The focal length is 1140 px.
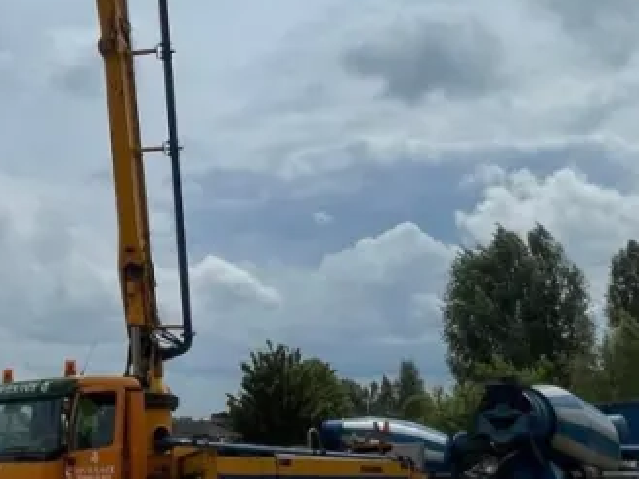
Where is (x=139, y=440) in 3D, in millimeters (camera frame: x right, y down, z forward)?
(-2348, 2628, 14907)

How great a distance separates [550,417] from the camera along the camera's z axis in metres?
24.3

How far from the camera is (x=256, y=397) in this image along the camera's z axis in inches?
1317

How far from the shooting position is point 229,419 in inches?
1336

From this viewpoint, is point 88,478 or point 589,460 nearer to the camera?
point 88,478

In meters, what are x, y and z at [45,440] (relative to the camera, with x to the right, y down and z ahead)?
(-3.48, 2.57, 14.41)

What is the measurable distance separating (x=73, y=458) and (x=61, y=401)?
0.73 meters

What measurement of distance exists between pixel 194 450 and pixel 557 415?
36.2ft

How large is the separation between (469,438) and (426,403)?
1180 inches

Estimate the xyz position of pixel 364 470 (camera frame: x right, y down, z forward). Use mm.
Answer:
(692, 3663, 18590)

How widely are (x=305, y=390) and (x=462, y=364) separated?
101 ft

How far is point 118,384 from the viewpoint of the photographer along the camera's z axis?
14941 millimetres

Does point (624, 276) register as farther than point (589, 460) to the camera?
Yes

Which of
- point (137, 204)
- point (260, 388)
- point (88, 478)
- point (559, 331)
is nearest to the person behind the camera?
point (88, 478)

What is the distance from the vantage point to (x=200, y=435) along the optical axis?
671 inches

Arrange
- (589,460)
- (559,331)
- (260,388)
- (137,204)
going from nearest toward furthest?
(137,204) → (589,460) → (260,388) → (559,331)

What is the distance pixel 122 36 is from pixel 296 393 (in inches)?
703

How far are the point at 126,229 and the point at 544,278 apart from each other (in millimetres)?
50032

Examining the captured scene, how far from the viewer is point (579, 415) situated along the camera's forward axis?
2542cm

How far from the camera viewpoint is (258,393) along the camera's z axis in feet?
110

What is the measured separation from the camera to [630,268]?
71.2 meters

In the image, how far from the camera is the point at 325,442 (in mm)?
22758

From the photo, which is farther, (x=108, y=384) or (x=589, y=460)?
(x=589, y=460)
